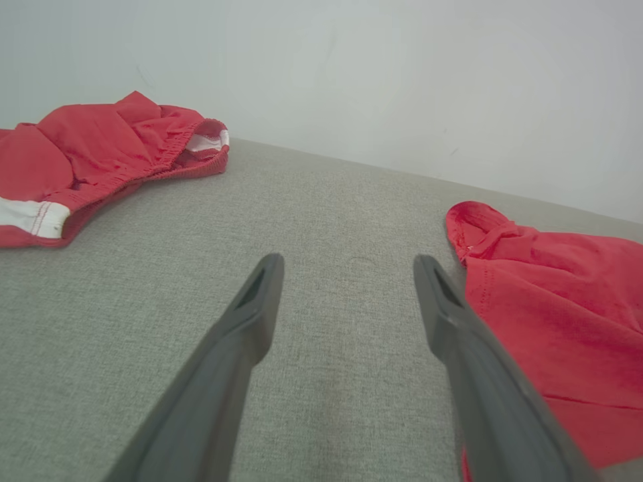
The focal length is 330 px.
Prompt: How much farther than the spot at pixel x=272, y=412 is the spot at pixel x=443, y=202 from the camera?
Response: About 21.1 centimeters.

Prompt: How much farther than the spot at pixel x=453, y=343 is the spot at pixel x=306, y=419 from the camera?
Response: About 8.9 centimeters.

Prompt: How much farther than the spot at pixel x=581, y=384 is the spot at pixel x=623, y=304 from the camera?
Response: About 5.3 centimeters.

